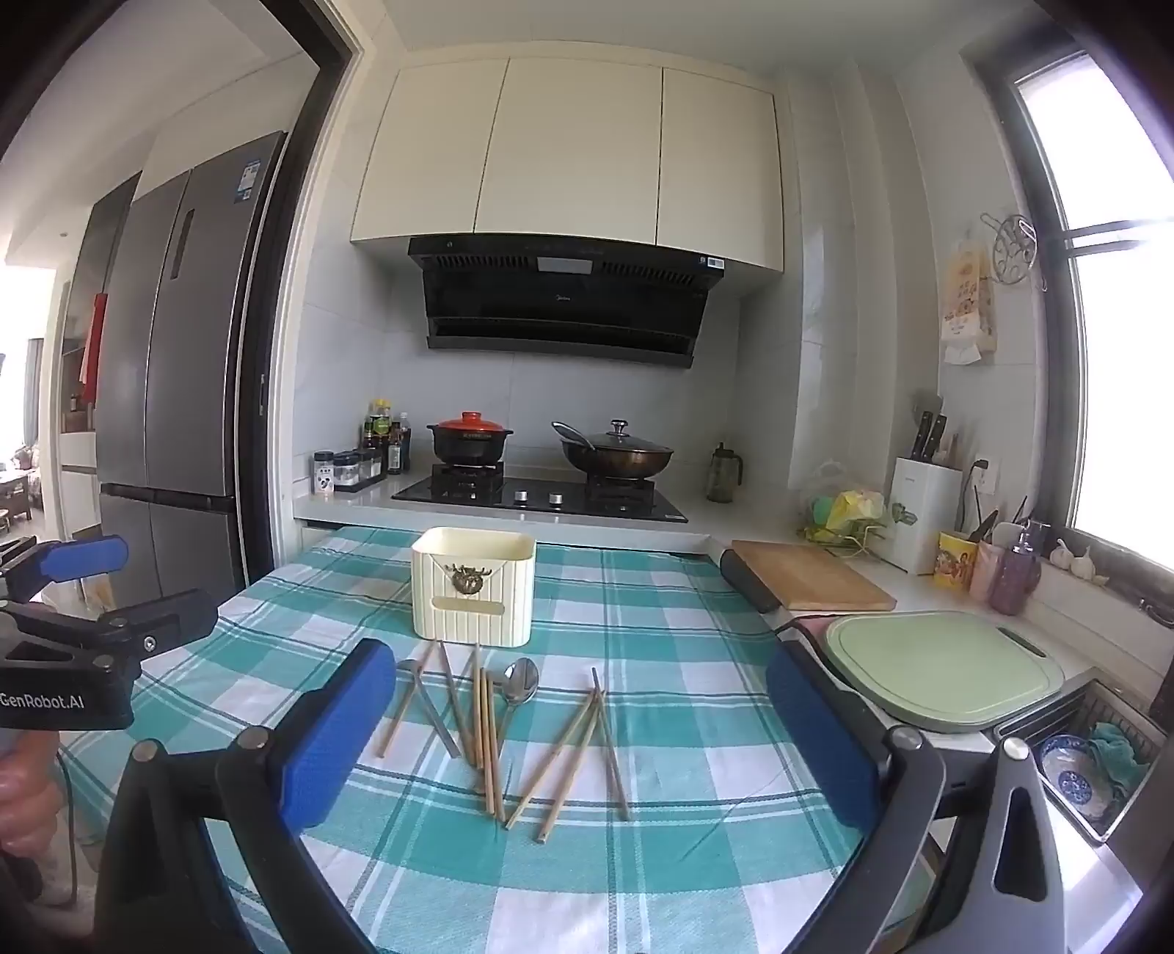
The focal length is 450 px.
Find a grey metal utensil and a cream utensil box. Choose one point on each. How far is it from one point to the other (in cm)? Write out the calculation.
Grey metal utensil: at (519, 684), depth ≈ 47.5 cm
Cream utensil box: at (470, 577), depth ≈ 54.8 cm
Gap in the image plane ≈ 13.0 cm
Depth gap = 54.8 - 47.5 = 7.3 cm
Total distance = √(gap in the image plane² + depth gap²) = √(13.0² + 7.3²) = 14.9 cm
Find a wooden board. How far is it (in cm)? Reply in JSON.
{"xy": [805, 577], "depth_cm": 68.9}
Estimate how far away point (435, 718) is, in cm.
40.8
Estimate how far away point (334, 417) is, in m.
1.165
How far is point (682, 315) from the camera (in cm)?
130.0
